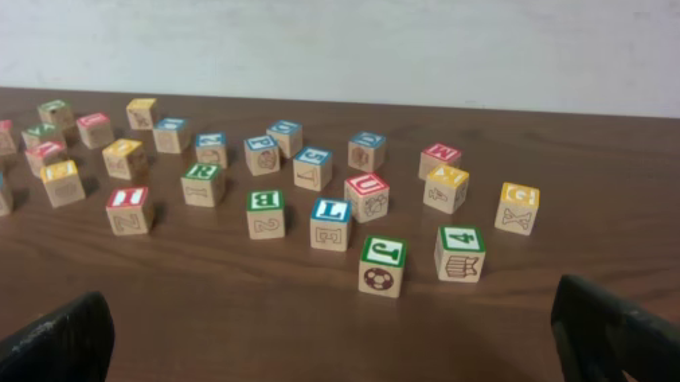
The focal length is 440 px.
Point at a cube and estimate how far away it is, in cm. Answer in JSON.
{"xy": [383, 253], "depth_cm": 31.3}
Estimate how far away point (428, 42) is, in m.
0.569
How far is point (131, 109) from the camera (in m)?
0.542
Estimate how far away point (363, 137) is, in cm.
46.0
